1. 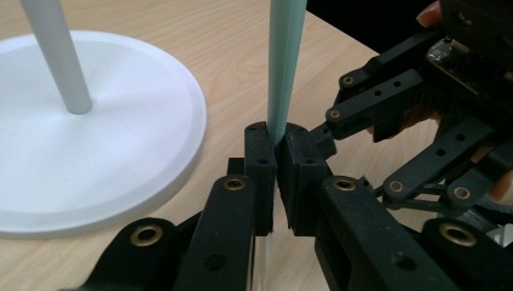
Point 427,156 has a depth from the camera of 11.6 centimetres.
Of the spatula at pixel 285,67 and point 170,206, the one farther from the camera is point 170,206.
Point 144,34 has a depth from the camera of 30.7 centimetres.
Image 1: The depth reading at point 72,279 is 15.6 centimetres.
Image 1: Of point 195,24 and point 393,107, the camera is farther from point 195,24.
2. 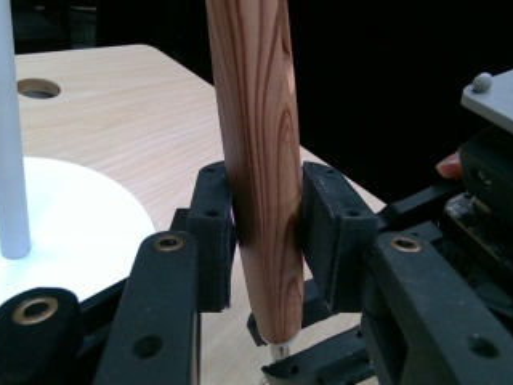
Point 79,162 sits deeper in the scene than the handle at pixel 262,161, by 26.0 centimetres.
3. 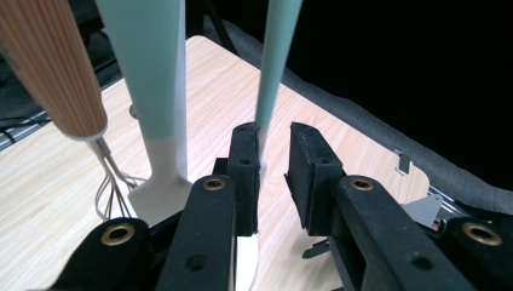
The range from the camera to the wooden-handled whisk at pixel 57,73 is 7.6 centimetres.
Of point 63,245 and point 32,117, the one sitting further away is point 32,117.
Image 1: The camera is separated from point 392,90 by 13.8 centimetres.
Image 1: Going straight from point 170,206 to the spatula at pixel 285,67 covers 15.4 centimetres.
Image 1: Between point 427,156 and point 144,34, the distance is 31.3 centimetres.
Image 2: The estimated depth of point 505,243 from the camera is 13.2 centimetres.
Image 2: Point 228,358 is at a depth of 25.5 centimetres.
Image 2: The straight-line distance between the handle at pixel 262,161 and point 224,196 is 1.4 centimetres.
